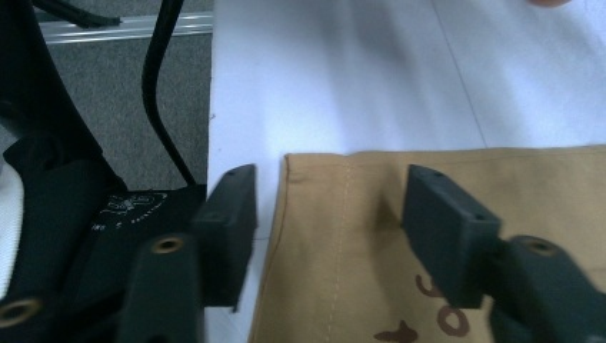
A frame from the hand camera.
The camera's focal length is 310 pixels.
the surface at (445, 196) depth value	0.07 metres
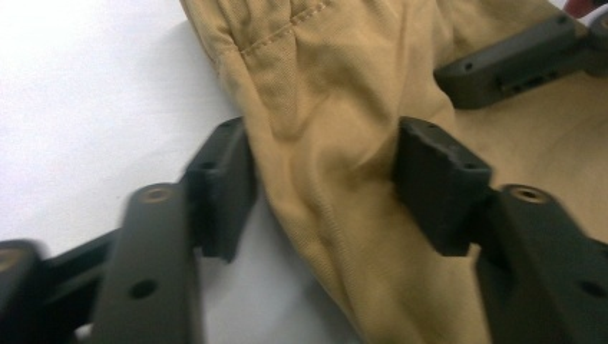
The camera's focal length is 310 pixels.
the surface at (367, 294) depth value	0.08 metres
